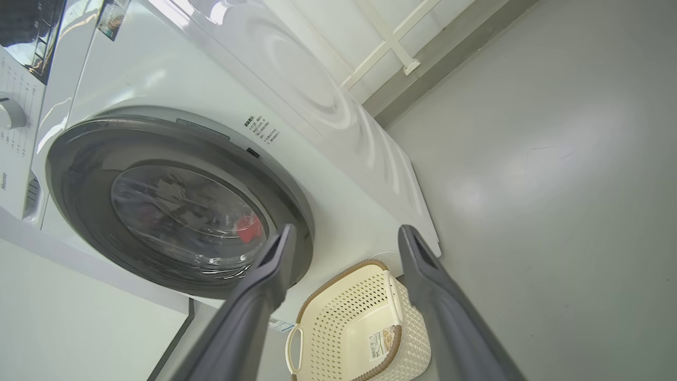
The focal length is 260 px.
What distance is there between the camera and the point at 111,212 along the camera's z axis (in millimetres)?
501

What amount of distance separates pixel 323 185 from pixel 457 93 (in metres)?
0.773

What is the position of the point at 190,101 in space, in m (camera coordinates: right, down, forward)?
(-0.207, -0.156, 0.366)

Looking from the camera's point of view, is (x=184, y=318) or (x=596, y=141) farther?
(x=184, y=318)

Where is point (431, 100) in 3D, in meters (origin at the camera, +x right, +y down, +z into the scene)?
(0.388, -0.455, 1.056)

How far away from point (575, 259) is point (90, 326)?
2.414 meters

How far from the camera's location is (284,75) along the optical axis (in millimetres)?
471

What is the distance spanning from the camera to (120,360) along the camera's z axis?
5.653ft

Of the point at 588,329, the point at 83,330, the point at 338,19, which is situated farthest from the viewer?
the point at 83,330

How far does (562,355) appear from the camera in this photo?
372mm

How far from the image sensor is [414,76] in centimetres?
111.3

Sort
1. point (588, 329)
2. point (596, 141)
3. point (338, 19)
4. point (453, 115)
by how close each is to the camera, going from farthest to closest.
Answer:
1. point (338, 19)
2. point (453, 115)
3. point (596, 141)
4. point (588, 329)

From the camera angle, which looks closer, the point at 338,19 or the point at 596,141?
the point at 596,141

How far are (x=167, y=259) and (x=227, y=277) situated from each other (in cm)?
14.6

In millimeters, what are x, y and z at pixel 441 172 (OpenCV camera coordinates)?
(319, -121, 789)

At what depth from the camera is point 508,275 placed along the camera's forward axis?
492 millimetres

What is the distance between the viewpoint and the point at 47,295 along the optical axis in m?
1.463

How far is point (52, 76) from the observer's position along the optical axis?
0.338 meters

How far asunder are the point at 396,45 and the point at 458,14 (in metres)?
0.322

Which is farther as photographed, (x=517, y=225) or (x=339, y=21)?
(x=339, y=21)

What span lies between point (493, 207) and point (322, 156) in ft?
1.404

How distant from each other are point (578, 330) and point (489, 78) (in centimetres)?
79.7

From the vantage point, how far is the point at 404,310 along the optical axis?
481 millimetres
